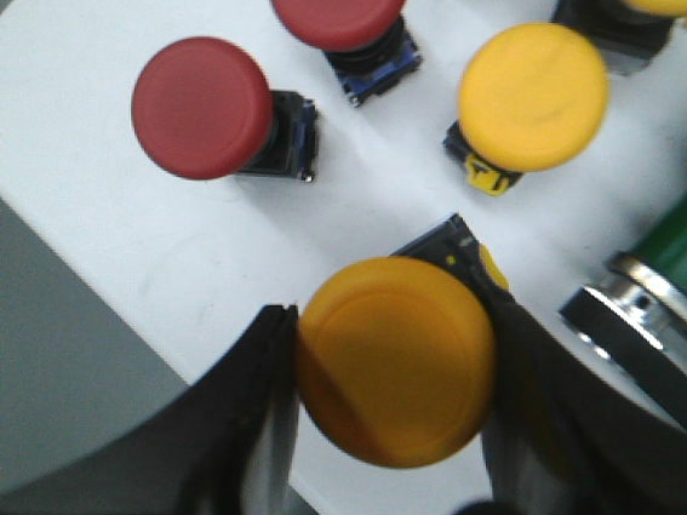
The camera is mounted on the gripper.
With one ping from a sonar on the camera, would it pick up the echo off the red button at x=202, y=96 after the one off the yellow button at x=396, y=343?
yes
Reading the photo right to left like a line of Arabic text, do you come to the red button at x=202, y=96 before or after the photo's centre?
after
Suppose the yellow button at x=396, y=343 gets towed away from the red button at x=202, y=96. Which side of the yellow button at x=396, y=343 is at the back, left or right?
left
